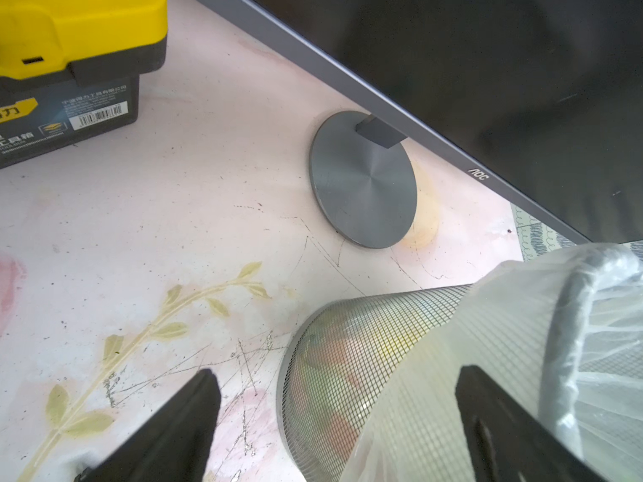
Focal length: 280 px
(1) I want to know the distance between the gripper fingertips and the yellow toolbox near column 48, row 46. Measure in centimeters.
Solution: 20.3
